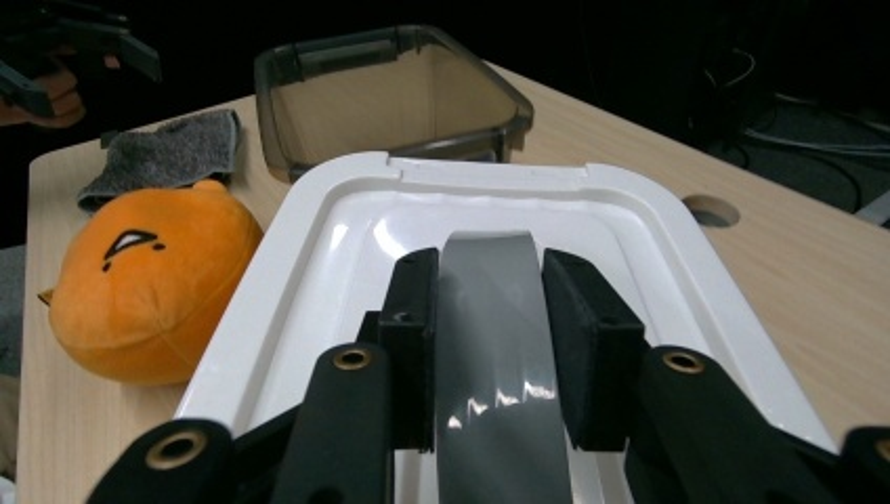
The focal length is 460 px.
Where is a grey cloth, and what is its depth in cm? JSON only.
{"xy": [171, 156], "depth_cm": 46.9}
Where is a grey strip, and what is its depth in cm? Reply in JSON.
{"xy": [502, 458], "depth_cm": 7.2}
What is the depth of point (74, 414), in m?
0.284
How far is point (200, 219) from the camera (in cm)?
27.3
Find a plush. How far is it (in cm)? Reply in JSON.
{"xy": [162, 248], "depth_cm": 24.7}
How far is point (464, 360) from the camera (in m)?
0.081
